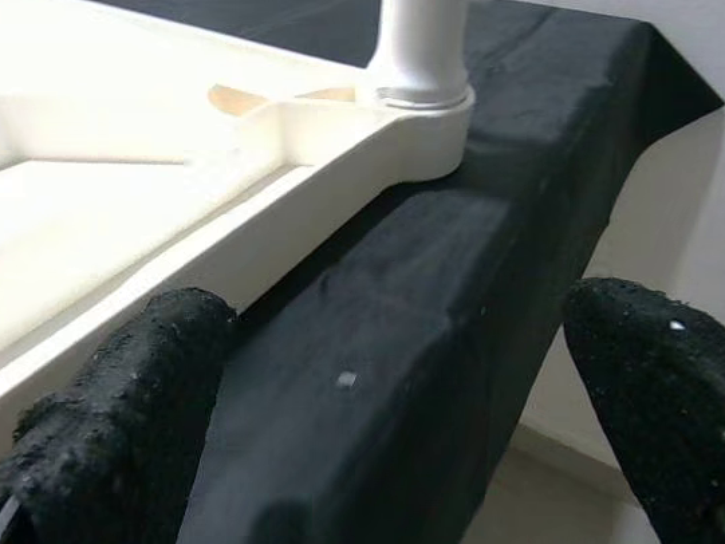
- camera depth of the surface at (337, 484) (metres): 0.142
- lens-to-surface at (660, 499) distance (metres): 0.075
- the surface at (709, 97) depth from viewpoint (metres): 0.490
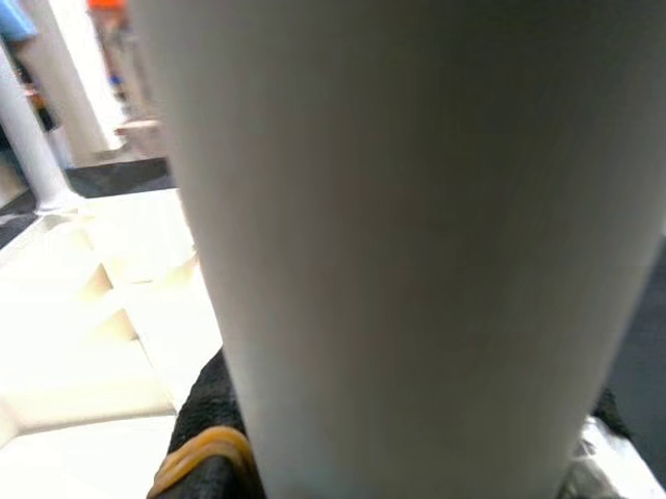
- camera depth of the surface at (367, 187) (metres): 0.041
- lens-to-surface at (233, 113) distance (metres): 0.041
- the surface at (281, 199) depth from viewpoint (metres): 0.043
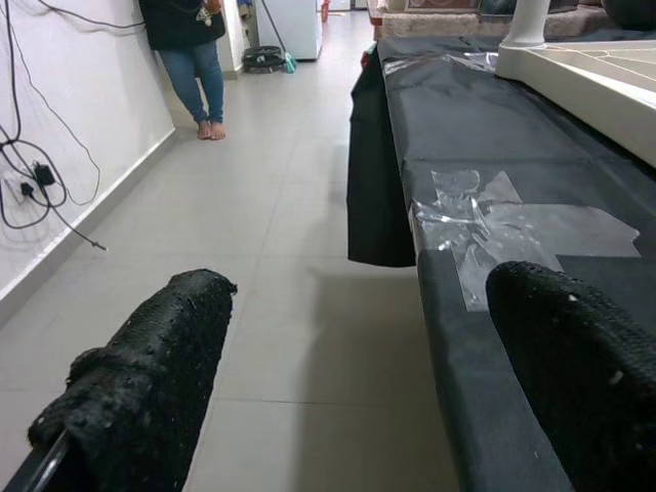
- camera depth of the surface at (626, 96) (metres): 0.308
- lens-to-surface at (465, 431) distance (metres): 0.142
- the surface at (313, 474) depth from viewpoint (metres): 0.751
